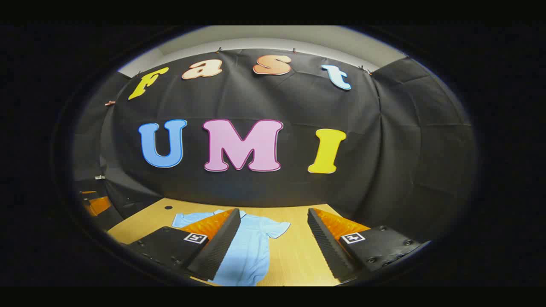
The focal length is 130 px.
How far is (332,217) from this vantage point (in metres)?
0.112

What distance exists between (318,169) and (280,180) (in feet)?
0.709

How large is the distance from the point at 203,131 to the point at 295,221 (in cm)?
68.8

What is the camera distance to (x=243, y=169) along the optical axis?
612mm

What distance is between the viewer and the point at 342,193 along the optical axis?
0.750 m

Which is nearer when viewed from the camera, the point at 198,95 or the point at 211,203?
the point at 198,95

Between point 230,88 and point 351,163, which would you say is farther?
point 351,163

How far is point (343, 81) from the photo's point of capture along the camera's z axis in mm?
481

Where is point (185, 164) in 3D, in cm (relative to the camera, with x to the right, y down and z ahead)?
(-46.2, 0.3, 55.8)

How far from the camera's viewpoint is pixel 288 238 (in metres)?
0.479

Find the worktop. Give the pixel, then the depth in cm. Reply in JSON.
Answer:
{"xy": [294, 256], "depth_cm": 35.2}

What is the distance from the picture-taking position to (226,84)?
45.5 cm

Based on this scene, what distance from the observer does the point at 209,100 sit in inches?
18.53

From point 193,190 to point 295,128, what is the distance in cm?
67.1

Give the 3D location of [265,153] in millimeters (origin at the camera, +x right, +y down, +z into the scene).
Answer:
(-36, -55, 597)

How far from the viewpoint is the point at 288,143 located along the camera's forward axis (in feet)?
1.950

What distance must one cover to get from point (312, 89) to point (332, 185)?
24.99 inches
